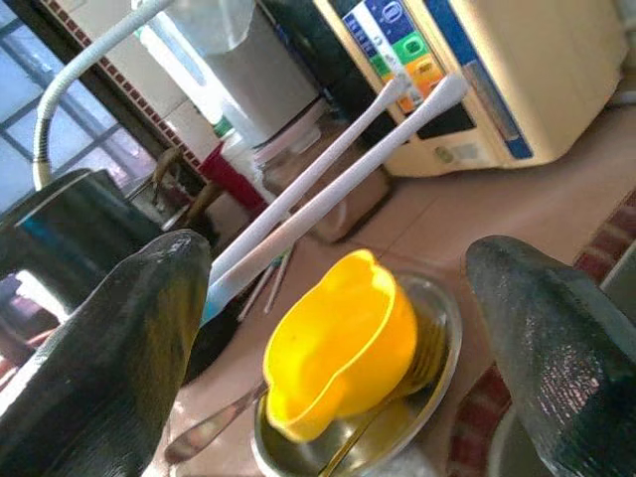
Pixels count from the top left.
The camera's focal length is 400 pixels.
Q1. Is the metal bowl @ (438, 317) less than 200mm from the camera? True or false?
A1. false

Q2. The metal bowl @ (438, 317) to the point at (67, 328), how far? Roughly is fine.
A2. 249mm

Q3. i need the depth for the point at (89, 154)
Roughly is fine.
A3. 915mm

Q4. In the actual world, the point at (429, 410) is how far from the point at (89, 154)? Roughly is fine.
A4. 949mm

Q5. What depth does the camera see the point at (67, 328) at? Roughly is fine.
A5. 62mm

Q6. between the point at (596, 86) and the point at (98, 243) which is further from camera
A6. the point at (98, 243)

